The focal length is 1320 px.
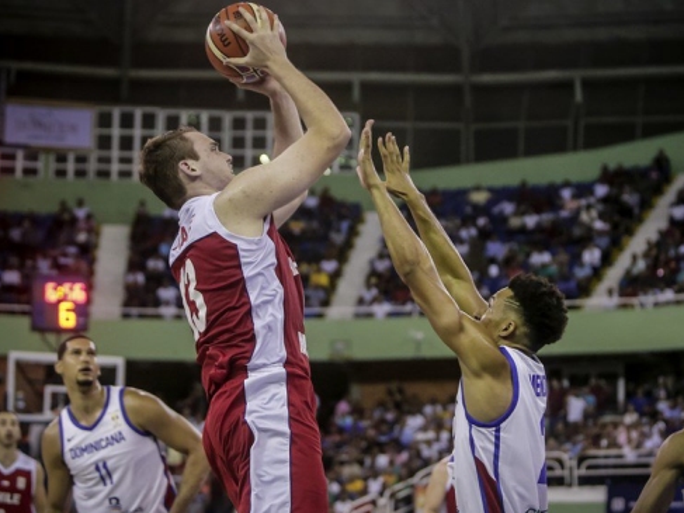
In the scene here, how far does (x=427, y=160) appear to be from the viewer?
39.2m

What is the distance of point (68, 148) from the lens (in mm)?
34644

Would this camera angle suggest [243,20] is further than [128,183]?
No

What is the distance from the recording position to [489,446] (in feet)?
19.1

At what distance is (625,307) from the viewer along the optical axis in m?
29.4

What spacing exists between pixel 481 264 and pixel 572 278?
7.53ft

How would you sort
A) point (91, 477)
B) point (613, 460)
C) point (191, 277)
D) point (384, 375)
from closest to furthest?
point (191, 277), point (91, 477), point (613, 460), point (384, 375)

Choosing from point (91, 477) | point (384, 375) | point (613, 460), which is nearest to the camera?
point (91, 477)

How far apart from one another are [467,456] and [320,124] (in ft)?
5.50

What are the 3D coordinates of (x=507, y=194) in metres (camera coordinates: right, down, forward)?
(4.47, -1.67, 35.38)

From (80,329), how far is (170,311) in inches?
276

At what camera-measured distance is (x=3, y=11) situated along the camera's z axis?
38950 mm

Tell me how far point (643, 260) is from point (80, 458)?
75.8ft

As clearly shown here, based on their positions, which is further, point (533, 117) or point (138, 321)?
point (533, 117)

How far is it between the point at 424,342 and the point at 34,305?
10442 millimetres

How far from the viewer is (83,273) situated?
31753 millimetres

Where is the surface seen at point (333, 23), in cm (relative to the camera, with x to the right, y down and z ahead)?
(-25, -705, 3987)

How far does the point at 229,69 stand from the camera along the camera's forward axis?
5.85m

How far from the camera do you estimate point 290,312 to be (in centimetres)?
545

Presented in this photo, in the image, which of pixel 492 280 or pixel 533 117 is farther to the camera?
pixel 533 117

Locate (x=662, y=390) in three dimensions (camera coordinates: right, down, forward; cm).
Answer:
(638, 266, 2605)

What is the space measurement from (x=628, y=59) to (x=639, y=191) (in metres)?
6.50

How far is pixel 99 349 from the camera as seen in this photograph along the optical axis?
30.9 m
